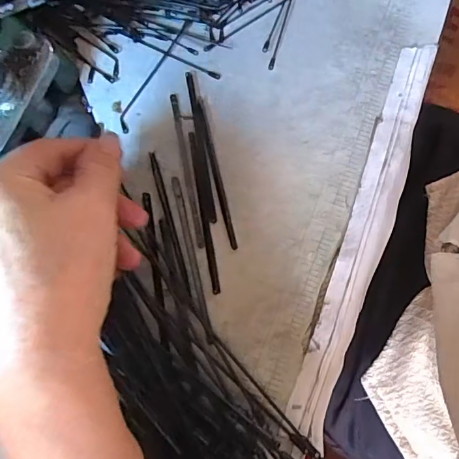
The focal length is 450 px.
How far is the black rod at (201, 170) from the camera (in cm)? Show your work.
Endpoints: (191, 72), (216, 295)
Physical size ≈ 13.4 cm
Size in the image = √((216 - 191)² + (295 - 72)²) = 224 px
Depth = focal length · physical size / size in the image = 450 · 13.4 / 224 = 26.9 cm
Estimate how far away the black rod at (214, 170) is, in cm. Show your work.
Endpoints: (189, 72), (231, 247)
Physical size ≈ 11.1 cm
Size in the image = √((231 - 189)² + (247 - 72)²) = 180 px
Depth = focal length · physical size / size in the image = 450 · 11.1 / 180 = 27.8 cm
